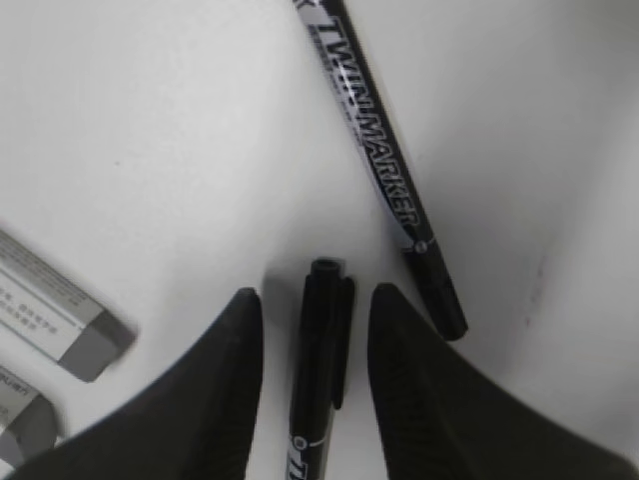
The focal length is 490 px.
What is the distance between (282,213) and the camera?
12.7 centimetres

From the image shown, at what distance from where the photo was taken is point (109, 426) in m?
0.067

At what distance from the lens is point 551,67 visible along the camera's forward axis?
116 millimetres

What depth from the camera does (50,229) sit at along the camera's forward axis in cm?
13.0

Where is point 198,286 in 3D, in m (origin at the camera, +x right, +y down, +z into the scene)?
(-0.033, 0.018, 0.133)

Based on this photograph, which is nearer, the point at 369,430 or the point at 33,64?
the point at 33,64

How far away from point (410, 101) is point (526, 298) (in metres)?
0.061

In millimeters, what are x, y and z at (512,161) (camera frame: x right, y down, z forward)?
(48, -15, 123)

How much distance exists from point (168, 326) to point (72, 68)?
70mm

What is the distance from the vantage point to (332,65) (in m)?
0.110

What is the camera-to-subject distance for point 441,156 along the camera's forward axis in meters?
0.123

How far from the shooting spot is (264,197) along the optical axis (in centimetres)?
12.6

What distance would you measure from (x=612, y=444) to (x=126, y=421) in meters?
0.141

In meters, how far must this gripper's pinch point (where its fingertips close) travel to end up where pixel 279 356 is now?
0.024

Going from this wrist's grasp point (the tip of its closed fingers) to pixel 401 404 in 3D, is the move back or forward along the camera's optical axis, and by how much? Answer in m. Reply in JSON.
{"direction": "back", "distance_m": 0.034}

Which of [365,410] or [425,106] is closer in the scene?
[425,106]

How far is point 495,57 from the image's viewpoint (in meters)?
0.116

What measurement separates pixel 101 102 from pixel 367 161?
67mm

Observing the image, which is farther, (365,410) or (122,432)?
(365,410)

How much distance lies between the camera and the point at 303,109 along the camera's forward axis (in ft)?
0.394

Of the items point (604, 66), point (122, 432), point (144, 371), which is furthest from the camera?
point (144, 371)

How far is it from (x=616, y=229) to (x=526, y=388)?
0.050 m

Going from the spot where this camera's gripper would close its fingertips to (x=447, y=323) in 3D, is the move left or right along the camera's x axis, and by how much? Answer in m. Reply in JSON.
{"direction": "right", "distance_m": 0.035}

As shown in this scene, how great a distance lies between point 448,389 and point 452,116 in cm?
6.9

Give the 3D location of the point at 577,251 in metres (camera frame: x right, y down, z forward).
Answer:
(0.067, 0.008, 0.129)

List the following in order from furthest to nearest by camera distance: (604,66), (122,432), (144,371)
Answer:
(144,371)
(604,66)
(122,432)

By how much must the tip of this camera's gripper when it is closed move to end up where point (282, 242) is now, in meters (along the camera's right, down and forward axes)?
(-0.009, -0.020, 0.008)
